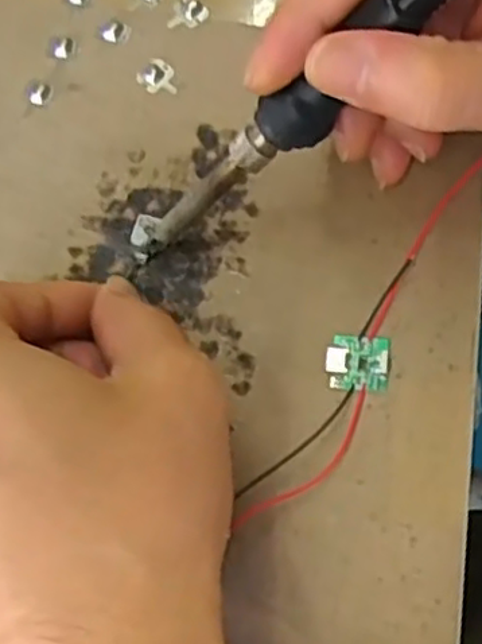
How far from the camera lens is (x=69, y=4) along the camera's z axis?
0.311m

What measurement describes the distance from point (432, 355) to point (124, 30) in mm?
162

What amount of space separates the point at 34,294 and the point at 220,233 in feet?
0.220

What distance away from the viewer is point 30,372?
0.620ft

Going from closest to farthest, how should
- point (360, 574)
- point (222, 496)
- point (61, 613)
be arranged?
point (61, 613) < point (222, 496) < point (360, 574)

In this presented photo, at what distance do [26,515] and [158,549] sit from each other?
28 millimetres

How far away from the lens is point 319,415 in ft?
0.848

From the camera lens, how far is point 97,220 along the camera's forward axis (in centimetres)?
28.7

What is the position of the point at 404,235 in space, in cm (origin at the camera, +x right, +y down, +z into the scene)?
(5.5, -2.9, 27.0)

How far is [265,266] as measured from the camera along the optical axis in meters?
0.274

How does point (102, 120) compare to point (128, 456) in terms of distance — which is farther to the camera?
point (102, 120)

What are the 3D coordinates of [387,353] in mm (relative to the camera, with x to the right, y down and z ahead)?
(47, 10, 260)

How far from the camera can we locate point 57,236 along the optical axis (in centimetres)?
28.7

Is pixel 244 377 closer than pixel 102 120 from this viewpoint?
Yes

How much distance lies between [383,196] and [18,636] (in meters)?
0.174

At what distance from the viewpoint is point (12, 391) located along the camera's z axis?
0.604 feet

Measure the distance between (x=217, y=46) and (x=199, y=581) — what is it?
0.647ft

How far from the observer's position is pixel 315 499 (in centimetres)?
25.2

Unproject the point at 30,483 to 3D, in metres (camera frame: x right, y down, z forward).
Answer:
(-0.043, 0.034, 0.178)

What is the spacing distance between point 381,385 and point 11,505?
0.124 metres

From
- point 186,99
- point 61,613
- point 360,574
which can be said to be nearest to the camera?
point 61,613

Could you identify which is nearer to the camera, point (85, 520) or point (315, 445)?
point (85, 520)

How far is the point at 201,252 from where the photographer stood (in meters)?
0.279
